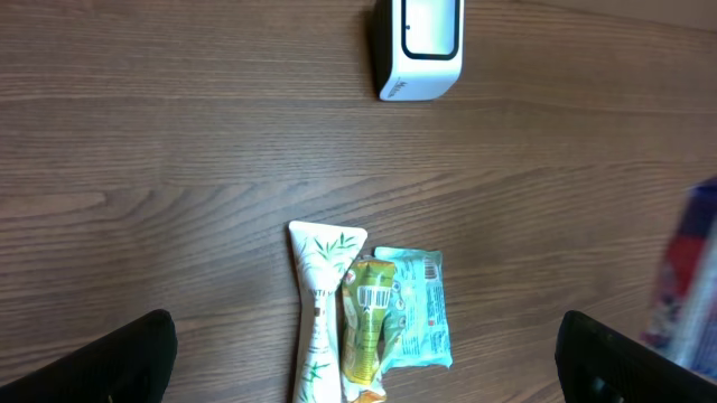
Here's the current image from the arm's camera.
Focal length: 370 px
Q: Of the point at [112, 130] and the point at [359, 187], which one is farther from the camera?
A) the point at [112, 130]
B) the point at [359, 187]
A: B
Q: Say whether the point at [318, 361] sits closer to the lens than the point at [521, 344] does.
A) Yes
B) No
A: A
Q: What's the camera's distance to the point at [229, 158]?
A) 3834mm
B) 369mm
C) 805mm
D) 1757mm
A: B
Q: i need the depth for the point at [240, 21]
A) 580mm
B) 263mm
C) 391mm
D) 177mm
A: C
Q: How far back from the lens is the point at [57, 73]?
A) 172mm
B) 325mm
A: B
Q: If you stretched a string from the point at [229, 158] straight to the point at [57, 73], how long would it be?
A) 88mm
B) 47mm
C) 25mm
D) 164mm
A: D
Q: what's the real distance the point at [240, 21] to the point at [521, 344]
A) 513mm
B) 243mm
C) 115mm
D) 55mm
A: A
